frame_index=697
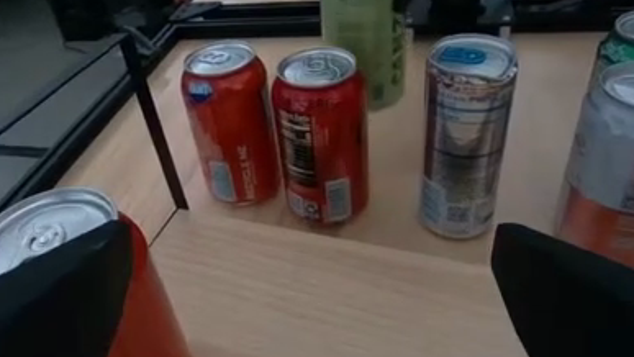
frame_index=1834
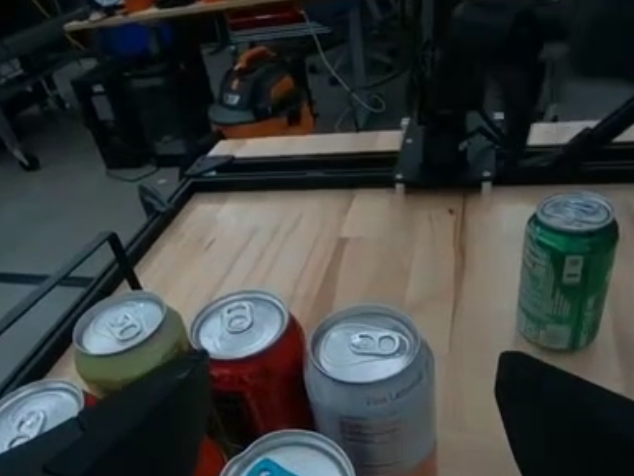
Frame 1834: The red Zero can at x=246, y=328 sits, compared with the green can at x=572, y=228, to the left in the photo.
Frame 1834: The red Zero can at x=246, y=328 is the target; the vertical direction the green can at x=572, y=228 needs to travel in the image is down.
